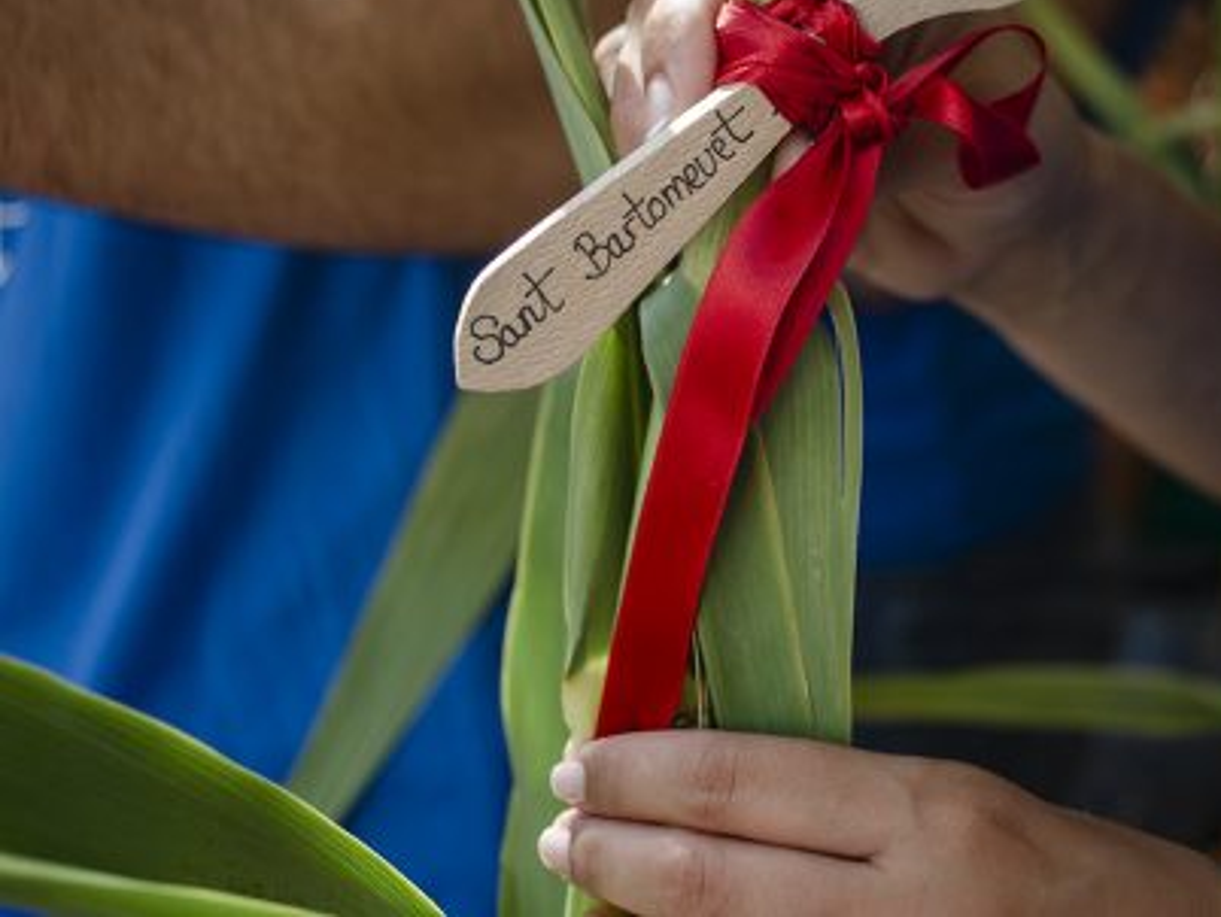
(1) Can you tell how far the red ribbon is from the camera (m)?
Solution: 0.630 meters.
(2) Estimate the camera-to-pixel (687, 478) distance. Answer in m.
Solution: 0.630 meters.
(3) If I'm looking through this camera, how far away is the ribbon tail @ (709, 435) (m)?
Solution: 0.630 meters.
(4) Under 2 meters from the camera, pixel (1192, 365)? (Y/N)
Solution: Y.
